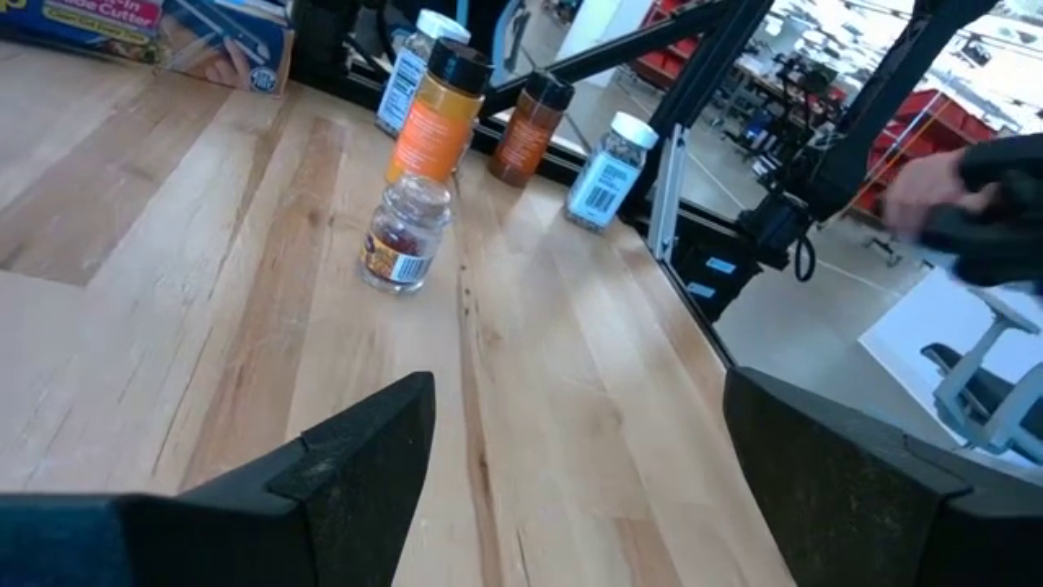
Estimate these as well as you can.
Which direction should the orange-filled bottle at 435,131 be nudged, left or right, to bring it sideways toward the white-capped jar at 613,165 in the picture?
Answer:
Right.
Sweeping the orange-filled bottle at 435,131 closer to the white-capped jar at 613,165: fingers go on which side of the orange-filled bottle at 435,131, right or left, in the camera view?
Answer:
Left.
